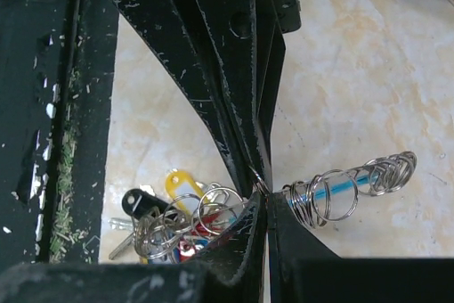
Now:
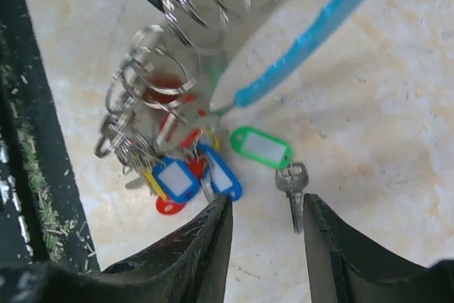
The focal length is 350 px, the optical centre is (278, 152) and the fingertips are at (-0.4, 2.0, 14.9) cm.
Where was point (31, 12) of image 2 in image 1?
[118, 36]
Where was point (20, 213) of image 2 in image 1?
[41, 211]
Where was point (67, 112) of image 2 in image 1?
[118, 133]
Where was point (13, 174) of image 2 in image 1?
[48, 172]
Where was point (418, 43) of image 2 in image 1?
[437, 173]
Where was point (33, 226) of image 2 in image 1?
[47, 226]
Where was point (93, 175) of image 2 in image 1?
[121, 197]
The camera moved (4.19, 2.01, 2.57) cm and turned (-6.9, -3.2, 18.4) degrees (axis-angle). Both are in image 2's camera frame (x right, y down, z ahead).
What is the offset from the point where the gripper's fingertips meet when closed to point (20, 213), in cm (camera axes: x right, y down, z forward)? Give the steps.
Same point in image 1: (41, 211)
Lens distortion: small
Without the rotation = (41, 211) rotated by (6.9, 3.2, -18.4) degrees = (96, 232)
Shift in x = 96 - 20 = 76 px
Pixels from centre = 96 - 278 = -182 px
Depth = (focal length × move right - pixels from centre × move ahead) / shift = (350 × 4.19 - (-182) × 2.57) / 76 = (1466.5 - (-467.74)) / 76 = 1934.24 / 76 = 25.5 cm
Right of the camera ≈ -19.1 cm
Down from the camera ≈ 4.5 cm
Offset = (right, down, depth) - fingertips = (-19.1, 4.5, 25.5) - (-0.4, 2.0, 14.9) = (-18.7, 2.5, 10.6) cm
If I closed now, would that point be between the fingertips? no
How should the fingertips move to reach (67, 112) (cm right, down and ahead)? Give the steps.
Same point in image 1: (118, 133)
Lens distortion: small
Without the rotation = (118, 133) rotated by (6.9, 3.2, -18.4) degrees = (136, 140)
Shift in x = 136 - 67 = 69 px
Pixels from centre = 136 - 278 = -142 px
Depth = (focal length × move right - pixels from centre × move ahead) / shift = (350 × 4.19 - (-142) × 2.57) / 69 = (1466.5 - (-364.94)) / 69 = 1831.44 / 69 = 26.5 cm
Right of the camera ≈ -16.2 cm
Down from the camera ≈ -3.1 cm
Offset = (right, down, depth) - fingertips = (-16.2, -3.1, 26.5) - (-0.4, 2.0, 14.9) = (-15.8, -5.1, 11.6) cm
If I closed now, would that point be between the fingertips? no
